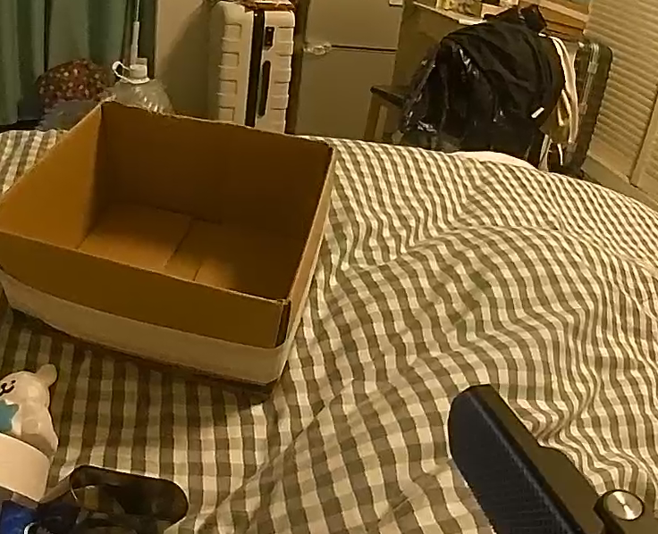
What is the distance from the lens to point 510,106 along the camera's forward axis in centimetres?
139.2

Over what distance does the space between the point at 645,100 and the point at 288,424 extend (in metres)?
2.648

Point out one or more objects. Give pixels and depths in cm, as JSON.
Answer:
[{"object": "white bear toy", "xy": [27, 397], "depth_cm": 29.0}]

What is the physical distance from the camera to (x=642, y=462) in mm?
357

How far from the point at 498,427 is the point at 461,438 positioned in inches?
0.53

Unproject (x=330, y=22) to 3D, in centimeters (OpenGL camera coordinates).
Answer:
(2.9, 87.9, -187.6)

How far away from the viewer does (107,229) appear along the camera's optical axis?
457mm

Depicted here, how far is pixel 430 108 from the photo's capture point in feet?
4.871

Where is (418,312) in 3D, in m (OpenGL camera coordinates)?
(0.071, -0.035, -0.429)

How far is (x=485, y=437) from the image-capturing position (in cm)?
9.7

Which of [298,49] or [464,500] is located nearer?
[464,500]

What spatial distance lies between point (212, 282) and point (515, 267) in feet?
0.838

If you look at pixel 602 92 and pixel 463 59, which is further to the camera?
pixel 602 92

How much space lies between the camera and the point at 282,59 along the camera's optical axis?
1861 millimetres

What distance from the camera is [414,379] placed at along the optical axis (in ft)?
1.149

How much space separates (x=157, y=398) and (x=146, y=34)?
6.817ft

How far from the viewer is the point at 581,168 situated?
2.682 metres

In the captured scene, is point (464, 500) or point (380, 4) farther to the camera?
point (380, 4)
